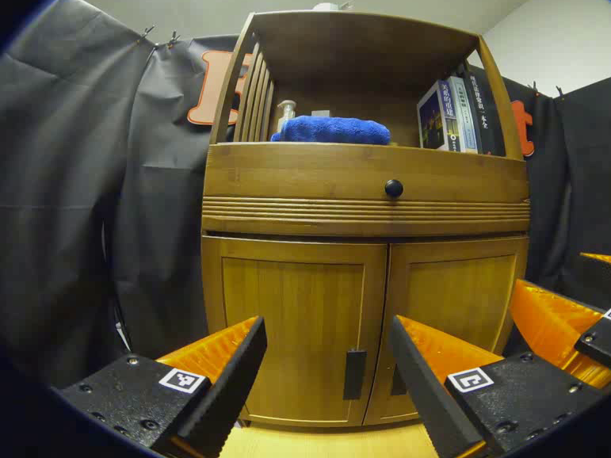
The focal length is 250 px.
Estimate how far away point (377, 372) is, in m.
0.324
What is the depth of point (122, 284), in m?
0.488
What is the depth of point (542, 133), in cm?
69.0
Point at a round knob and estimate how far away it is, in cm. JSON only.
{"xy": [394, 188], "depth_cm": 32.7}
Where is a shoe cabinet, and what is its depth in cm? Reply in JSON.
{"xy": [366, 218], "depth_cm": 33.3}
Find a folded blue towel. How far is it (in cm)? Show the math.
Location: (334, 129)
Edge pixels: (282, 128), (388, 131)
Size in the image = sqrt((388 - 282)^2 + (131 - 128)^2) = 106 px
Actual size: about 16.8 cm
Depth = focal length * actual size / size in the image = 250 * 16.8 / 106 = 39.6 cm
